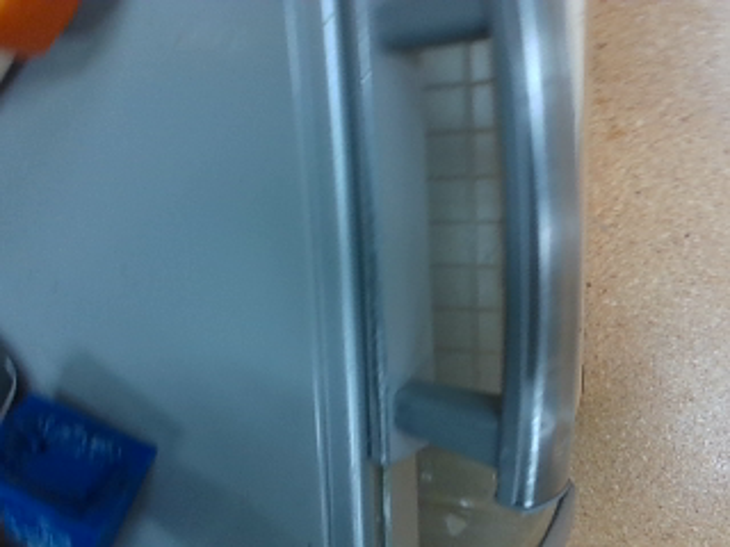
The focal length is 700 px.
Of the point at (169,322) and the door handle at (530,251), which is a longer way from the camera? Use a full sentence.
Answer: Out of the point at (169,322) and the door handle at (530,251), the one further from the camera is the point at (169,322).
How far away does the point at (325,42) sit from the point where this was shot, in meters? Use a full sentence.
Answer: The distance from the camera to the point at (325,42) is 0.172 m.
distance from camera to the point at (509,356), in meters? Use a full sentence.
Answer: The estimated depth of the point at (509,356) from the camera is 0.157 m.
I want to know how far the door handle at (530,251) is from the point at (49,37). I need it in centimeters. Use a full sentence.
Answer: The distance from the door handle at (530,251) to the point at (49,37) is 12.9 cm.
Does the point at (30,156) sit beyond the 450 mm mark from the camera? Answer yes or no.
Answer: No.
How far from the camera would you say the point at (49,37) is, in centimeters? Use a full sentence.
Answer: From where the picture was taken, the point at (49,37) is about 17.4 cm away.
